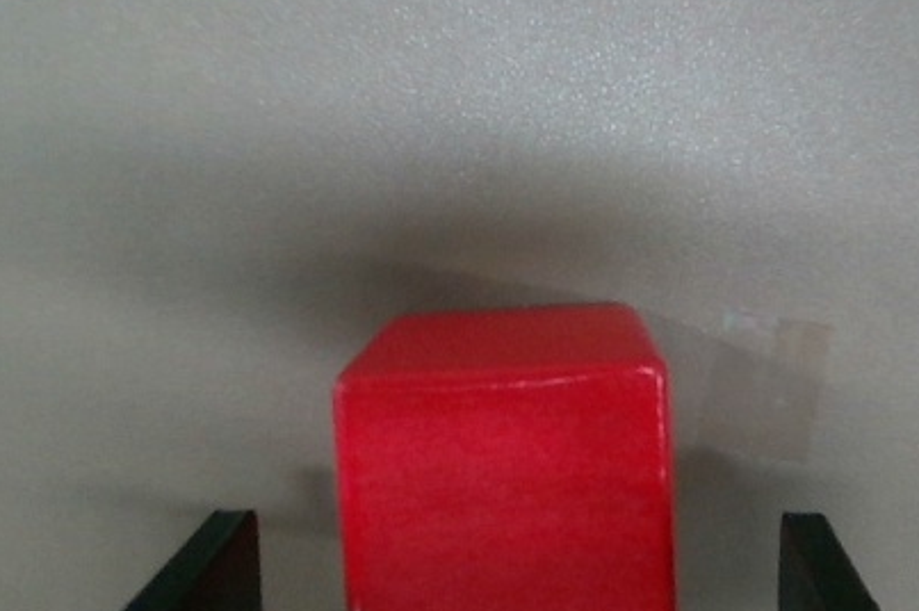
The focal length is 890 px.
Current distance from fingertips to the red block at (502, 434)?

Approx. 4.8 centimeters.

